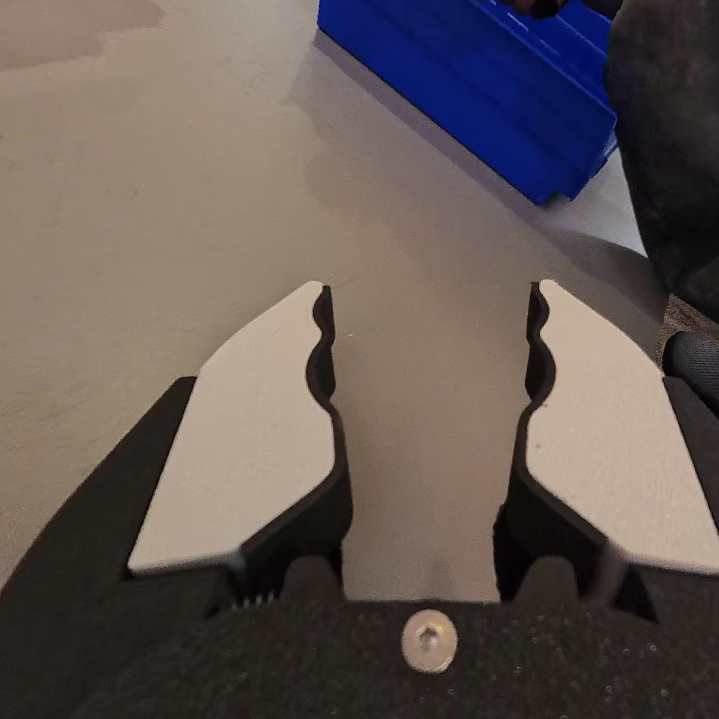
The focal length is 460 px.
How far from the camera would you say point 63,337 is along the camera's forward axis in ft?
0.721

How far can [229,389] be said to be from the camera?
94 mm

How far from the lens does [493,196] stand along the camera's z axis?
1.209 ft

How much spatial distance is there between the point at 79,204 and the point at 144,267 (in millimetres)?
47

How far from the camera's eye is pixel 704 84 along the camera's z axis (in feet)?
0.823

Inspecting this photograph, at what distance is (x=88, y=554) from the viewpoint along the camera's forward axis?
0.070m

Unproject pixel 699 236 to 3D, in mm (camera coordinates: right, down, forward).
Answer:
(263, -96, 311)

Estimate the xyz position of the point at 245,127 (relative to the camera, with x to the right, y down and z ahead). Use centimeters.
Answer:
(-7.3, -16.0, 31.6)

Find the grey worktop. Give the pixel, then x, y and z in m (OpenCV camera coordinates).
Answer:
(92, 155), at (-0.140, -0.114, 0.269)

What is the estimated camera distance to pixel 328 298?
0.393ft

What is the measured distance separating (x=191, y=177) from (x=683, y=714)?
30.5 centimetres

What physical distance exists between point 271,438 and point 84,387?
16.1cm

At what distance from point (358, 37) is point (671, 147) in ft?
0.913

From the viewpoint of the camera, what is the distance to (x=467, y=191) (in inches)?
14.17

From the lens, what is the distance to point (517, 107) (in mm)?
333
